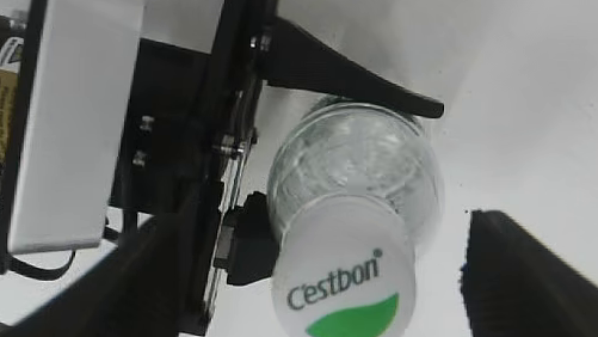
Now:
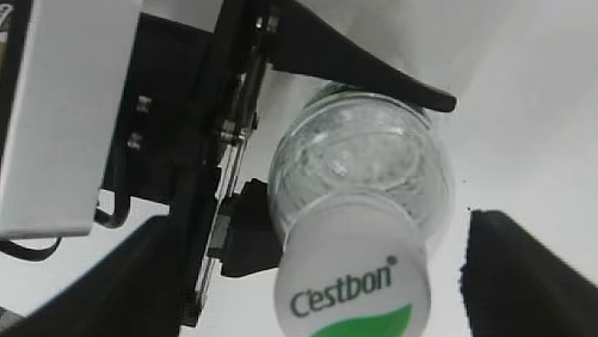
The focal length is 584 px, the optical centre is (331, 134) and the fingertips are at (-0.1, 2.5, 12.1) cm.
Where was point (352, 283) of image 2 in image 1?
[343, 276]
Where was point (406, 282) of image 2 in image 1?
[392, 273]
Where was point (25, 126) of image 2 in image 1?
[38, 146]
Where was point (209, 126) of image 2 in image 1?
[210, 141]
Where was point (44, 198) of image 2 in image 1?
[57, 213]
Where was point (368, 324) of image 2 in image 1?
[359, 313]
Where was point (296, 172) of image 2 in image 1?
[293, 179]
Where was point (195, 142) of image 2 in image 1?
[196, 158]
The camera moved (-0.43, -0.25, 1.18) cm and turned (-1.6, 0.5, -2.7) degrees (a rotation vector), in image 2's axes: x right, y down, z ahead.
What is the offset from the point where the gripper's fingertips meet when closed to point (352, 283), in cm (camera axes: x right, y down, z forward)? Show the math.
Match in image 1: (343, 276)
Lens distortion: small
Corrected for the turn = (343, 276) rotated by (1.6, -0.5, 2.7) degrees = (332, 259)
Parallax in y = 259 - 283 = -24 px
Pixels from centre = 259 - 134 = 125 px
Depth = (focal length · move down - pixels from centre · move ahead) / parallax = (584 · (-0.25) - 125 · 1.18) / (-24) = (-146 - 147.5) / (-24) = -293.5 / (-24) = 12.2 cm
Right of the camera = (x - centre x) · depth / focal length = (352 - 331) · 12.2 / 584 = 0.4 cm
Down from the camera = (y - centre y) · depth / focal length = (283 - 134) · 12.2 / 584 = 3.1 cm
Offset = (right, down, depth) - fingertips = (0.4, 3.1, 12.2) - (-0.1, 2.5, 12.1) = (0.5, 0.6, 0.1) cm
Between the fingers? yes
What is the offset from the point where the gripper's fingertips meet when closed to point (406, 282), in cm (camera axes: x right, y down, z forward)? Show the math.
Match in image 1: (392, 273)
Lens distortion: small
Corrected for the turn = (392, 273) rotated by (1.6, -0.5, 2.7) degrees = (380, 258)
Parallax in x = 380 - 406 = -26 px
Pixels from centre = 380 - 331 = 49 px
Depth = (focal length · move right - pixels from centre · move ahead) / parallax = (584 · (-0.43) - 49 · 1.18) / (-26) = (-251.12 - 57.82) / (-26) = -308.94 / (-26) = 11.9 cm
Right of the camera = (x - centre x) · depth / focal length = (406 - 331) · 11.9 / 584 = 1.5 cm
Down from the camera = (y - centre y) · depth / focal length = (282 - 134) · 11.9 / 584 = 3.0 cm
Offset = (right, down, depth) - fingertips = (1.5, 3.0, 11.9) - (-0.1, 2.5, 12.1) = (1.6, 0.5, -0.2) cm
Between the fingers? yes
